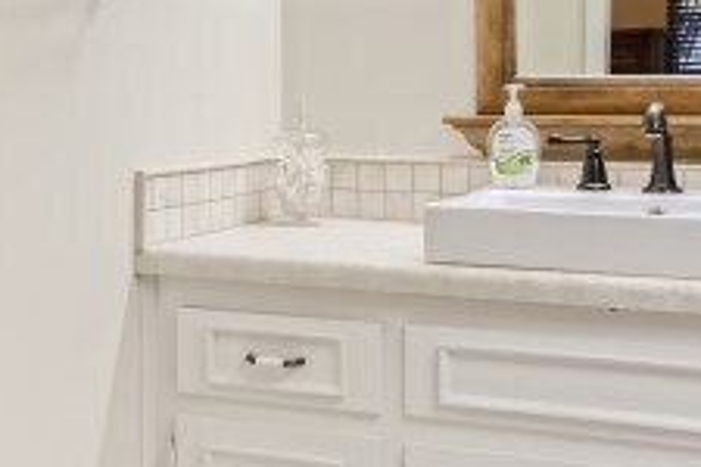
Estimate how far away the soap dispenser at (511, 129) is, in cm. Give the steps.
Opposite edges: (514, 82), (514, 188)
Actual span ≈ 19.5 cm
Span in pixels = 188 − 82 = 106 px
Focal length ≈ 1260 px
Depth = focal length × actual span / span in pixels = 1260 × 19.5 / 106 = 231.8 cm
